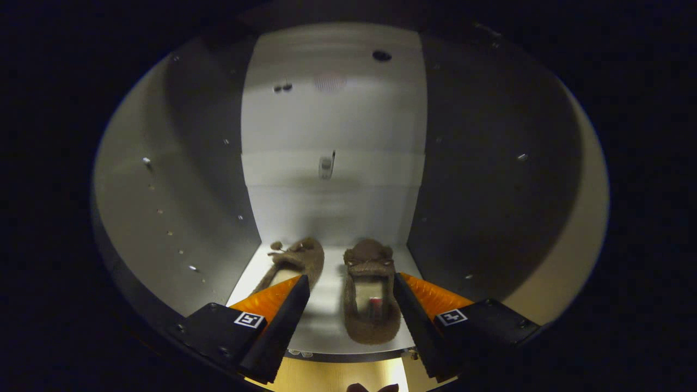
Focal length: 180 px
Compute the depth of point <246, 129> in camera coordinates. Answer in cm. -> Somewhere near 25.7 centimetres.
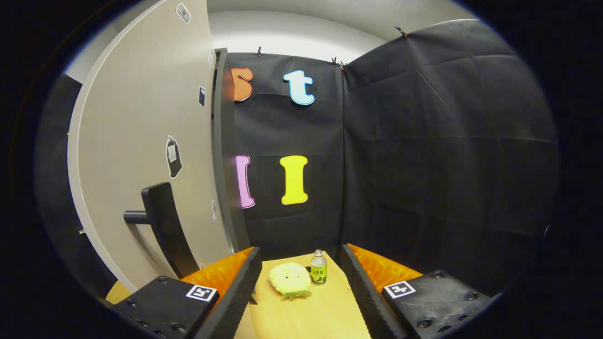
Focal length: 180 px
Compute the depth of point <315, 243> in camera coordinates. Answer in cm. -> Somewhere near 101.6 centimetres.
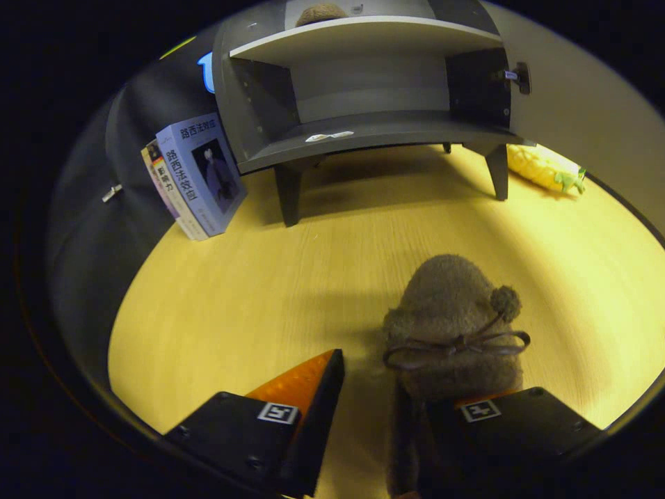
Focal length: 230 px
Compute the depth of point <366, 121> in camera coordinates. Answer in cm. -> Somewhere near 30.7 centimetres.
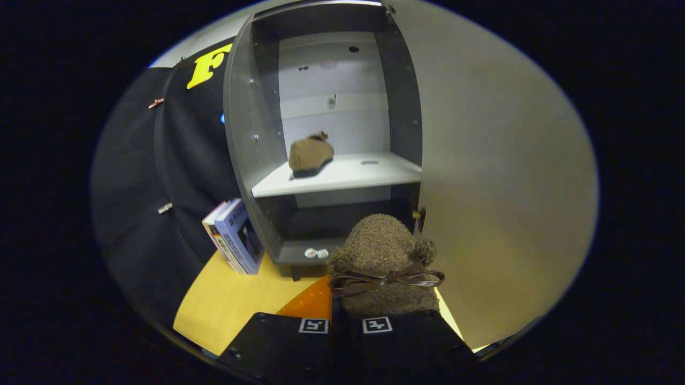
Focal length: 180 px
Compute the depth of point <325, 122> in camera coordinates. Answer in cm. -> Somewhere near 48.5 centimetres.
